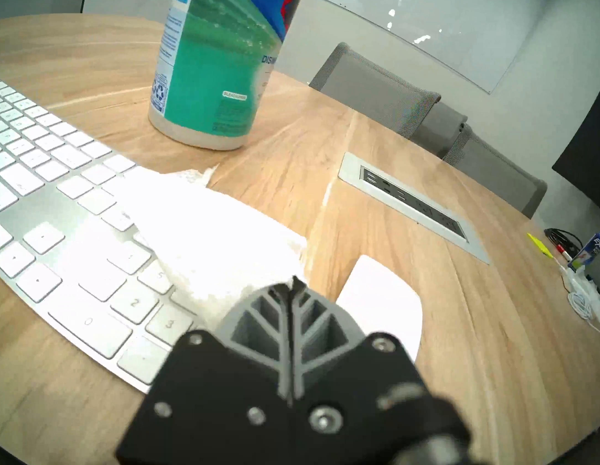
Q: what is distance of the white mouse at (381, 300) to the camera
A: about 0.18 m
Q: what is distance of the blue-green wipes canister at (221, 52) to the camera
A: about 0.19 m
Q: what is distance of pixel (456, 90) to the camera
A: about 2.08 m
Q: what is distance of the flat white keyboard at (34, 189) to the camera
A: about 0.12 m
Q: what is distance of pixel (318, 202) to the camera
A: about 0.27 m
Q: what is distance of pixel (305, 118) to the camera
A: about 0.49 m
